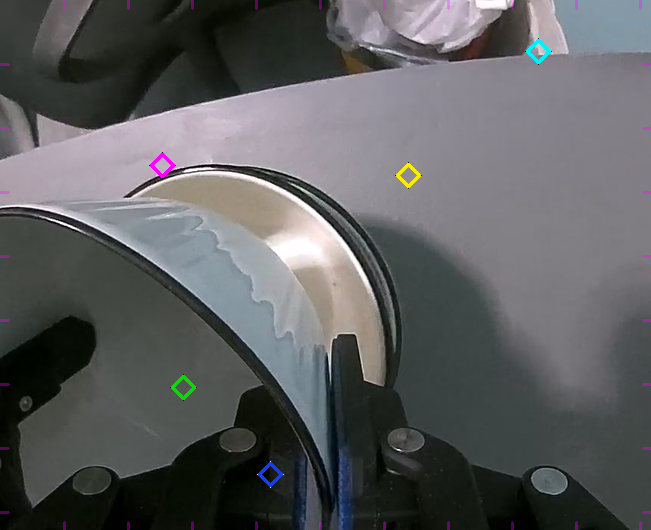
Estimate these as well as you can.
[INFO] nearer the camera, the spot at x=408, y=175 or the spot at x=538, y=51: the spot at x=408, y=175
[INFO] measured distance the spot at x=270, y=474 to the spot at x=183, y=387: 7.7 cm
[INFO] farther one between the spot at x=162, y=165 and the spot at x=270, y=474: the spot at x=162, y=165
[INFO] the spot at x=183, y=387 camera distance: 14.5 cm
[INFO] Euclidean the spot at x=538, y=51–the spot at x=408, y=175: 44.3 cm
